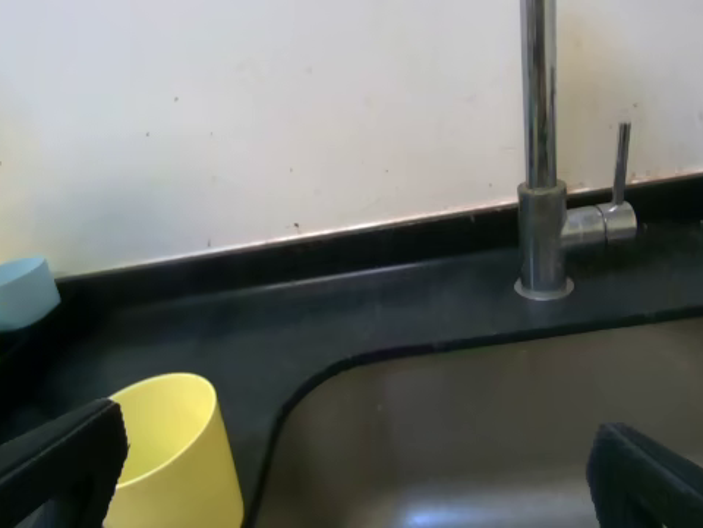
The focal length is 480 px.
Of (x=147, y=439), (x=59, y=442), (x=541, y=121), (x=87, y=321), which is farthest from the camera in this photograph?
(x=87, y=321)

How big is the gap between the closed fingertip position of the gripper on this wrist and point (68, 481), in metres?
0.052

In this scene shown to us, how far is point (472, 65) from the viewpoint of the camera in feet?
1.451

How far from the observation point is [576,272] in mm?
440

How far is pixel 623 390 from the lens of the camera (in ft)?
1.276

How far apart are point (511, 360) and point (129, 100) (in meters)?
0.424

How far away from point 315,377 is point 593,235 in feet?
0.846

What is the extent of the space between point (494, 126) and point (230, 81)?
0.837ft

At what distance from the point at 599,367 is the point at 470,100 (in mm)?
263

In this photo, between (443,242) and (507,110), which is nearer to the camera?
(507,110)

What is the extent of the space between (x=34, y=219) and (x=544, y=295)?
526 mm

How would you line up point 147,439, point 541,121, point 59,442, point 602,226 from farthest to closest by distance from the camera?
point 602,226
point 541,121
point 147,439
point 59,442

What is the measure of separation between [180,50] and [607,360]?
0.460m

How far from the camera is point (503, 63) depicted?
44.1 cm

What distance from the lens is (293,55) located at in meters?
0.444

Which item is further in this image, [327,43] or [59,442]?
[327,43]

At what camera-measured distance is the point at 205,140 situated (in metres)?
0.478

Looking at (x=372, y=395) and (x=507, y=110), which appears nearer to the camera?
(x=372, y=395)

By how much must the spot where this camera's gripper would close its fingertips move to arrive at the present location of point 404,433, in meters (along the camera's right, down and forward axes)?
(0.045, 0.109, 0.312)

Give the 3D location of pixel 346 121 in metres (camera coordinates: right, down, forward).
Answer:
(-0.005, -0.138, 0.465)

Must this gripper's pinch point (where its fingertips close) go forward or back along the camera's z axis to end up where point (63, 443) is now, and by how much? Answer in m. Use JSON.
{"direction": "back", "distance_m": 0.017}

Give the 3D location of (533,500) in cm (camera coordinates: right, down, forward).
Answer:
(15.3, 19.8, 39.6)

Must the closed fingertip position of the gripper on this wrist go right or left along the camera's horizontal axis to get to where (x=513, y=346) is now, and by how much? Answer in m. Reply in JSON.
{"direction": "right", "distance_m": 0.126}

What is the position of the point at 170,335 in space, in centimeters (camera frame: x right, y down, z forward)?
(-17.9, 7.0, 47.6)

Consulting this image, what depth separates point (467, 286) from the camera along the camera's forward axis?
17.68 inches

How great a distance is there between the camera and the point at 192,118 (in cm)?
47.0

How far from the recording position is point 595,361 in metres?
0.380
